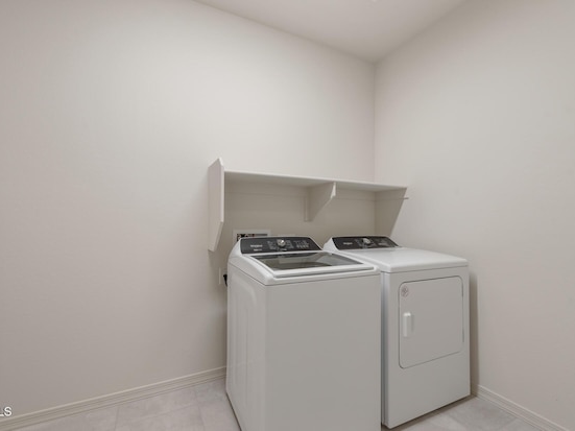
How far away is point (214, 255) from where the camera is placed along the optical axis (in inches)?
69.1

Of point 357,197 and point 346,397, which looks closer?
point 346,397

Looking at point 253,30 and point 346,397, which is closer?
point 346,397

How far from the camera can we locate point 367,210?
8.09 feet

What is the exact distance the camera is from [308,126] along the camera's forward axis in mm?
2155

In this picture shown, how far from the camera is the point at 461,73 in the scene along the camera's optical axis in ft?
5.94

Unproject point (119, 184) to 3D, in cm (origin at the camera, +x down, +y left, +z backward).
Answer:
(-19, 104, -149)

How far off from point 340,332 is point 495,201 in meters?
1.28

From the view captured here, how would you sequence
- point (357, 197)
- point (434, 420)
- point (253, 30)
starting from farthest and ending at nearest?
point (357, 197) → point (253, 30) → point (434, 420)

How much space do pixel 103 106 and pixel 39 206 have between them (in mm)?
674

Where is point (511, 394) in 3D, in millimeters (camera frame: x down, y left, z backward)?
(1032, -1281, -1527)

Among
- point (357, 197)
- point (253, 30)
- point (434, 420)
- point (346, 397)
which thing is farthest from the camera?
point (357, 197)

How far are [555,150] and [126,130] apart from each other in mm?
2408

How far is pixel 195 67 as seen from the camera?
172 centimetres

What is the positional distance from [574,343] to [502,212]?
0.71 m

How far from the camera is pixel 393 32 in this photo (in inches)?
82.3

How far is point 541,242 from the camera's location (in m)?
1.44

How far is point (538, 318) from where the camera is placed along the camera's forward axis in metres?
1.44

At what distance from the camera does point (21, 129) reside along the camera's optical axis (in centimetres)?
127

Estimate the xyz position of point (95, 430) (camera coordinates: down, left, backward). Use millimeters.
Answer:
(1121, 1007, -1254)

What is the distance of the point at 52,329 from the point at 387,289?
6.06 feet

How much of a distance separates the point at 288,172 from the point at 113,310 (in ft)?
5.00

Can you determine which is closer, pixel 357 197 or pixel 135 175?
pixel 135 175
